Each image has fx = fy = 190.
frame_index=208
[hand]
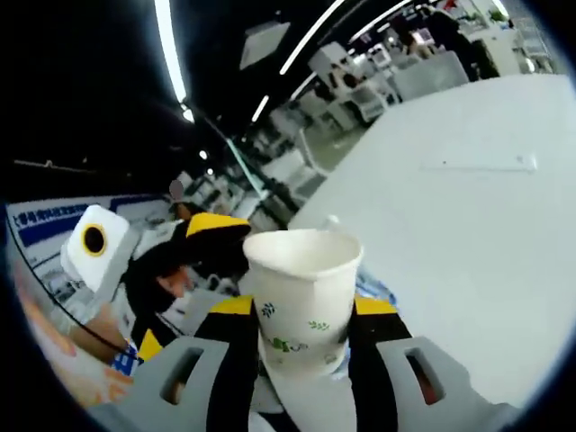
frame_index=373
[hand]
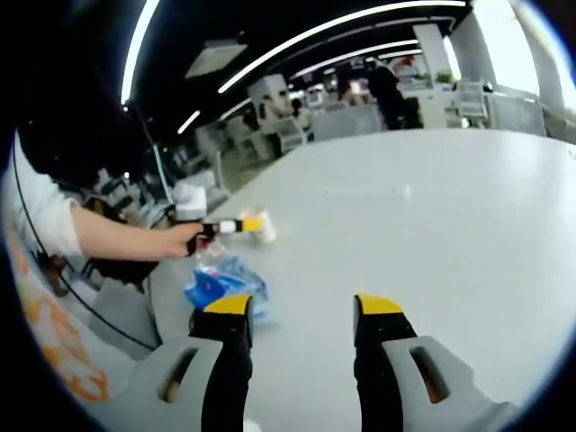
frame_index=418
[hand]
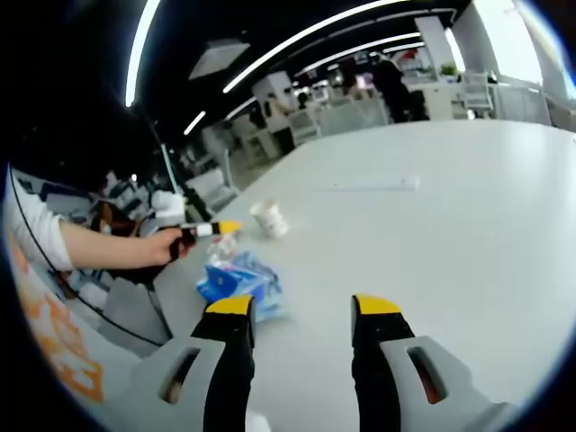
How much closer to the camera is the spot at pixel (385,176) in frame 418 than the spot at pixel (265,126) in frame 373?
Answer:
2884 millimeters
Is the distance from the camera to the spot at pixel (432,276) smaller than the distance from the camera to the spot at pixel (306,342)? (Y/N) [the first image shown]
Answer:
N
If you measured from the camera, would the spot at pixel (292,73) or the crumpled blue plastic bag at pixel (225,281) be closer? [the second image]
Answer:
The crumpled blue plastic bag at pixel (225,281)
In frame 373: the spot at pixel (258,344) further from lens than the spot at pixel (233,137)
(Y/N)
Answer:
N
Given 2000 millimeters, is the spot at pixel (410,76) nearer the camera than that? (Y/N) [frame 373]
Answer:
N
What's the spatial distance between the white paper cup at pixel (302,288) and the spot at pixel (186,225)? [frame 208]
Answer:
108 millimeters
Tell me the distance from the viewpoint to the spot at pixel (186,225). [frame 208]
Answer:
127 millimeters
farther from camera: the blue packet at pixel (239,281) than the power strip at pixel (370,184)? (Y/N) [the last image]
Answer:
N
